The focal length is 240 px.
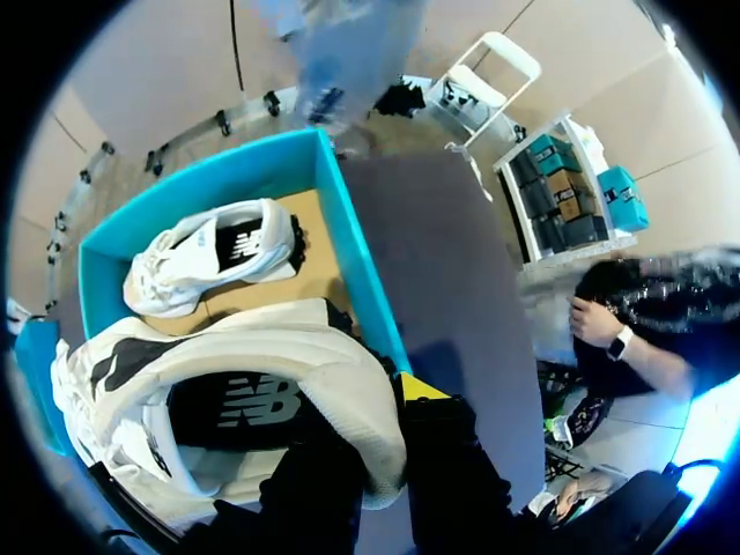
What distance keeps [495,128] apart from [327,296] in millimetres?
2120

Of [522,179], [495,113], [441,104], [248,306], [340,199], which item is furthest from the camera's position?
[441,104]

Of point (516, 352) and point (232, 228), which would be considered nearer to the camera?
point (232, 228)

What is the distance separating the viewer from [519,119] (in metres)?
1.487

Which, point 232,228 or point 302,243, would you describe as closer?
point 232,228

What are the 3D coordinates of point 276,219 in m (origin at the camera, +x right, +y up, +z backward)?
(-0.106, 0.063, -0.214)

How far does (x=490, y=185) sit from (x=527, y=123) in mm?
778

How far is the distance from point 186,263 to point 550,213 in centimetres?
160.8

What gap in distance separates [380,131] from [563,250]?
131.2 centimetres

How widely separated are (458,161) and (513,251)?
125.5 cm

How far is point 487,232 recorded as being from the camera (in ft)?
1.413

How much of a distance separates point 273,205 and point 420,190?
0.269 m

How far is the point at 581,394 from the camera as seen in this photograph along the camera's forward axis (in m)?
0.864

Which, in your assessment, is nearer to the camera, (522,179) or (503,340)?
(503,340)

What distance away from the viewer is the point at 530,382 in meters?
0.427

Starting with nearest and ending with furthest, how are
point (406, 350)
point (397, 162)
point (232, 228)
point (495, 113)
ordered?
point (232, 228) → point (406, 350) → point (397, 162) → point (495, 113)

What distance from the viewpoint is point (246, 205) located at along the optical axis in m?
0.228

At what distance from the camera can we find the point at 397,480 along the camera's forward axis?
0.212 ft

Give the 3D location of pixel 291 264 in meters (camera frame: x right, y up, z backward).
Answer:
(-0.122, 0.026, -0.299)

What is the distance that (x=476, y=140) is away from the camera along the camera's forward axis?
1.529 metres

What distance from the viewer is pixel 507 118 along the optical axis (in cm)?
163.9

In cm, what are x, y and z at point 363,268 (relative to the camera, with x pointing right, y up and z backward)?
(-2.1, 1.4, -22.0)

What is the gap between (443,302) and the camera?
0.387 m
